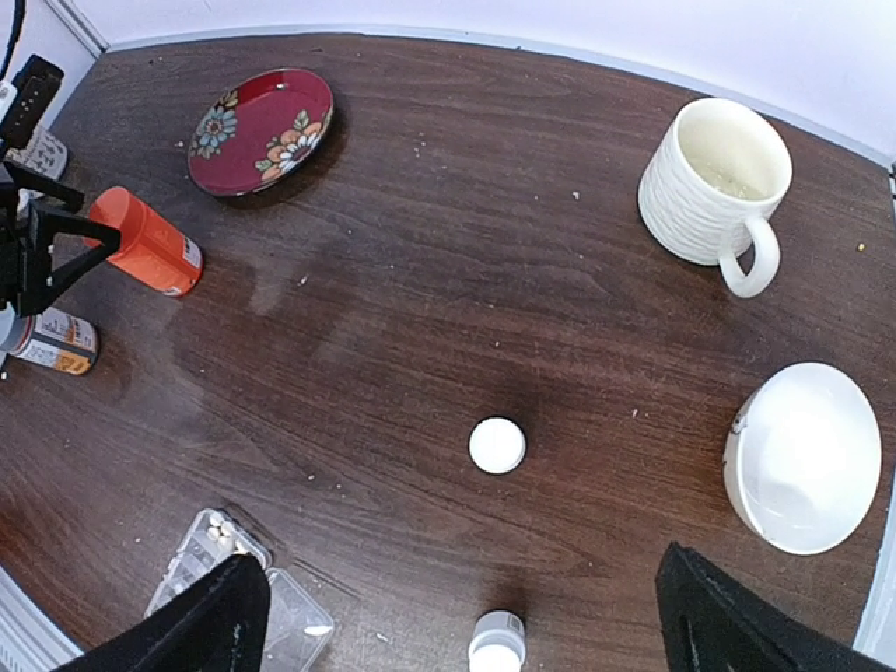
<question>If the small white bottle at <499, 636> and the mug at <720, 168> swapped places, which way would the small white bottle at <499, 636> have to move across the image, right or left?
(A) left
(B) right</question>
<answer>B</answer>
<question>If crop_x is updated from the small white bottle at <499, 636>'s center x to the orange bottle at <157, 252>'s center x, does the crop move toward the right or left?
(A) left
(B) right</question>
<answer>A</answer>
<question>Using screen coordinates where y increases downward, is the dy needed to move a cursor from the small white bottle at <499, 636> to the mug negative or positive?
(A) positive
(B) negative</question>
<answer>B</answer>
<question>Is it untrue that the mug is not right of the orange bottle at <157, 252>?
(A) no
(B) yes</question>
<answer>B</answer>
